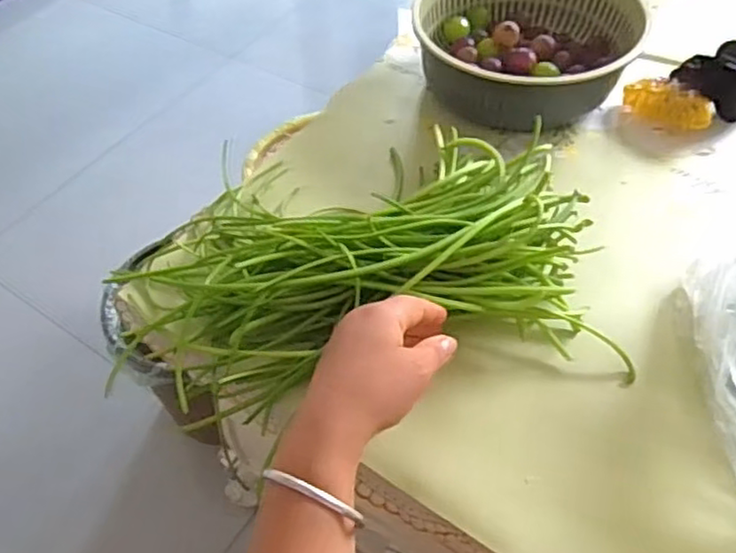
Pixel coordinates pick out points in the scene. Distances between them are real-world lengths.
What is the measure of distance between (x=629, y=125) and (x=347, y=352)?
44.3 cm

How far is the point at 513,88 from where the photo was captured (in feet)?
2.24

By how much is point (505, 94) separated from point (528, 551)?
1.479 ft

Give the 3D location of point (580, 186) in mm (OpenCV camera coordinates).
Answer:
(194, -82, 618)

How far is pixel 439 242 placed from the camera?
49.4cm

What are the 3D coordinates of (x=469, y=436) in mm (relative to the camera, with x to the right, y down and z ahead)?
(71, 113, 462)

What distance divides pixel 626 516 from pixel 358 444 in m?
0.19

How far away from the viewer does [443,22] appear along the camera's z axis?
0.75 meters

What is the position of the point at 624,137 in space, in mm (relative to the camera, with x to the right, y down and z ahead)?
(251, -136, 668)

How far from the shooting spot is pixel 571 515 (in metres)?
0.43

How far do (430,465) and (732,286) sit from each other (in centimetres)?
23.8

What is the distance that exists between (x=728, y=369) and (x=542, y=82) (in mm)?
347

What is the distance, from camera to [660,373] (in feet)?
1.64

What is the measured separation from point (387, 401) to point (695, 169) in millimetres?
440

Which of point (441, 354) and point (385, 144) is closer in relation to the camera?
point (441, 354)

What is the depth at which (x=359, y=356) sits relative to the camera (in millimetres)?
385

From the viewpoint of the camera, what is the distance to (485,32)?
0.74 metres

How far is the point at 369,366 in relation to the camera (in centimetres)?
37.9

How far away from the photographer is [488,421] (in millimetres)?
472

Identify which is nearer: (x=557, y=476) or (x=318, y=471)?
(x=318, y=471)

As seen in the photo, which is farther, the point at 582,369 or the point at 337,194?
the point at 337,194

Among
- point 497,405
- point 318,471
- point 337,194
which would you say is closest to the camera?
point 318,471

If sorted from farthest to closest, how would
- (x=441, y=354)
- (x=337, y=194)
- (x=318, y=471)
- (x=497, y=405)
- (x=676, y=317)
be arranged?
(x=337, y=194) → (x=676, y=317) → (x=497, y=405) → (x=441, y=354) → (x=318, y=471)
